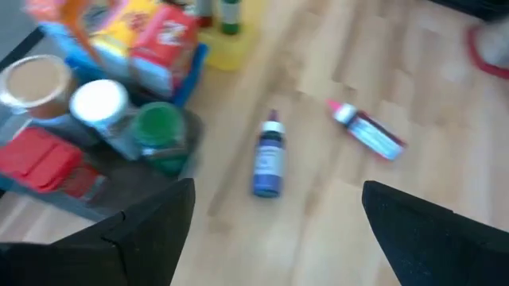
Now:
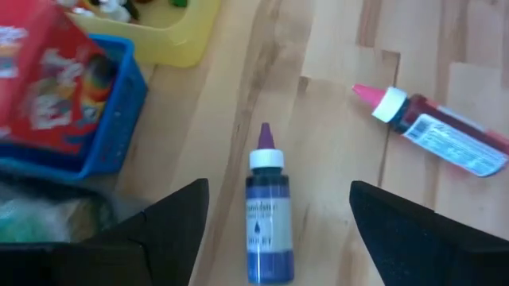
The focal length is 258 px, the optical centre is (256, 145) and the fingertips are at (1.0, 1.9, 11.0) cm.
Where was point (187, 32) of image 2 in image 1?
[242, 49]
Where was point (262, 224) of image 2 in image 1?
[268, 159]
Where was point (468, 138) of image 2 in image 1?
[383, 135]
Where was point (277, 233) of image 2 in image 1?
[276, 166]
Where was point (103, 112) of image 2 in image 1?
[187, 80]
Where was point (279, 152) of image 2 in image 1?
[282, 125]
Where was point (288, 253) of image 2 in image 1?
[280, 179]
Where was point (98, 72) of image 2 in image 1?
[192, 57]
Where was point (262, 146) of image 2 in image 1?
[272, 119]
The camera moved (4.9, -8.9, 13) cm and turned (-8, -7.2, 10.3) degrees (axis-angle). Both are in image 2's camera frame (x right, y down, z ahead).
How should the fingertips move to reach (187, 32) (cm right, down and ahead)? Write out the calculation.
Same point in image 1: (242, 49)
Lens distortion: small
Without the rotation = (242, 49) rotated by (8, 7.2, -10.3) degrees = (253, 7)
Parallax in x = 253 − 187 = 66 px
Pixels from centre = 253 − 256 = -3 px
Depth = (focal length × move right − pixels from centre × move ahead) / parallax = (258 × 4.9 − (-3) × 13) / 66 = (1264.2 − (-39)) / 66 = 1303.2 / 66 = 19.7 cm
Right of the camera = (x − centre x) × depth / focal length = (187 − 256) × 19.7 / 258 = -5.3 cm
Down from the camera = (y − centre y) × depth / focal length = (32 − 145) × 19.7 / 258 = -8.6 cm
Offset = (right, down, depth) − fingertips = (-5.3, -8.6, 19.7) − (1.0, 1.9, 11.0) = (-6.3, -10.5, 8.7) cm
Between the fingers? no
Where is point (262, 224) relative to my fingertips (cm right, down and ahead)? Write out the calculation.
Same point in image 1: (268, 159)
Lens distortion: small
Without the rotation = (268, 159) rotated by (8, 7.2, -10.3) degrees = (300, 118)
Parallax in y = 118 − 224 = -106 px
Pixels from centre = 118 − 145 = -27 px
Depth = (focal length × move down − pixels from centre × move ahead) / parallax = (258 × (-8.9) − (-27) × 13) / (-106) = (-2296.2 − (-351)) / (-106) = -1945.2 / (-106) = 18.4 cm
Right of the camera = (x − centre x) × depth / focal length = (262 − 256) × 18.4 / 258 = 0.4 cm
Down from the camera = (y − centre y) × depth / focal length = (224 − 145) × 18.4 / 258 = 5.6 cm
Offset = (right, down, depth) − fingertips = (0.4, 5.6, 18.4) − (1.0, 1.9, 11.0) = (-0.6, 3.7, 7.4) cm
Between the fingers? no
